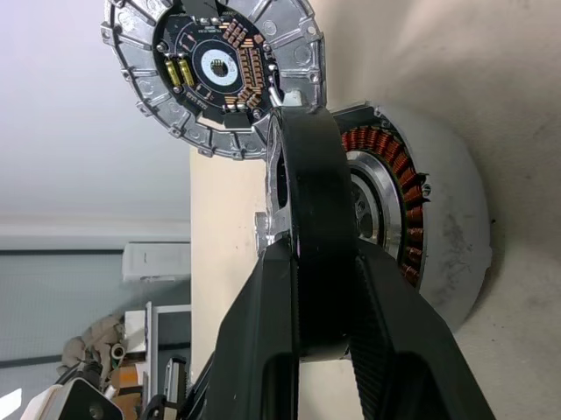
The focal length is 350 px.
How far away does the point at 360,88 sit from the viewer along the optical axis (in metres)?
0.159

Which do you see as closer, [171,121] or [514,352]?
[514,352]

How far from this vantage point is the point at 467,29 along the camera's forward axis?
0.349 feet

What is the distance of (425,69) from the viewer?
0.402 ft

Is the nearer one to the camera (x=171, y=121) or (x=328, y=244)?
(x=328, y=244)

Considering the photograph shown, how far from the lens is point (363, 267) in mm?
74

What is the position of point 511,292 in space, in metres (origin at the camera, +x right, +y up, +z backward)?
(0.065, -0.022, -0.095)

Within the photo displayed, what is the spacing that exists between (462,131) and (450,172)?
1.9 cm

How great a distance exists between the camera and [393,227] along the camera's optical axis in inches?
4.24

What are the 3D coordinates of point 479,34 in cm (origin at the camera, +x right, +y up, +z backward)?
(6.1, 5.4, -10.3)

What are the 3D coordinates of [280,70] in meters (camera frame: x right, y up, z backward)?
(0.001, 0.056, -0.135)

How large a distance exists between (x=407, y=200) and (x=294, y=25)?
0.073 metres

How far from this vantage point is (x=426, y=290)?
0.325 feet

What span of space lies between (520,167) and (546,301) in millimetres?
35

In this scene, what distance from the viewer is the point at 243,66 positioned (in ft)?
0.463

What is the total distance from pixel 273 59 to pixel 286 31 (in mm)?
12

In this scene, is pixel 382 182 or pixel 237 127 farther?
pixel 237 127

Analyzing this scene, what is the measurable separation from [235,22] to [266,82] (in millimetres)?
25

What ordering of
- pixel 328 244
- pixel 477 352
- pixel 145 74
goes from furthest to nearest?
pixel 145 74 → pixel 477 352 → pixel 328 244

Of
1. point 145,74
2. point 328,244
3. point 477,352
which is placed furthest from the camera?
point 145,74

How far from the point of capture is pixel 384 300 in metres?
0.066

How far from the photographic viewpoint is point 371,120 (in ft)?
0.385
